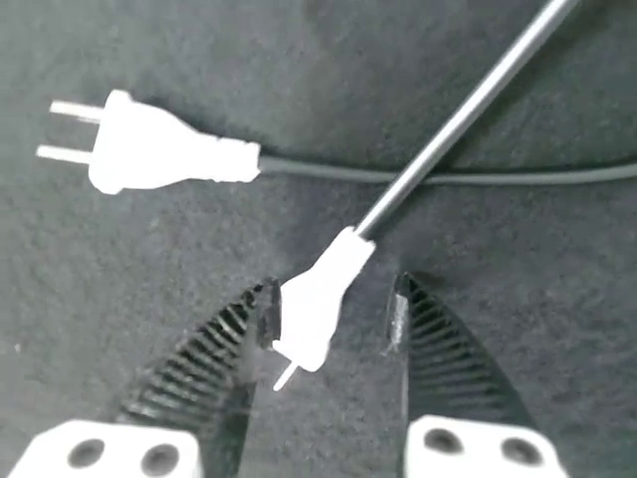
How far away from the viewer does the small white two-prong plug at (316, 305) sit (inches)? The distance from the camera to the small white two-prong plug at (316, 305) is 5.1 inches.
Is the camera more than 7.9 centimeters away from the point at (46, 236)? yes
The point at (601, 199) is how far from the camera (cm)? The point at (601, 199) appears at a camera distance of 10.9 centimeters.
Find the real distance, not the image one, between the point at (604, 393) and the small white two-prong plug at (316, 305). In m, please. Measured point to point, the point at (604, 393) and the small white two-prong plug at (316, 305) are 0.082 meters apart.
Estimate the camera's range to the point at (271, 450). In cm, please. In camera coordinates, the point at (271, 450) has a depth of 15.4 centimeters.
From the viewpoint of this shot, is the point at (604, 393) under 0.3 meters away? yes
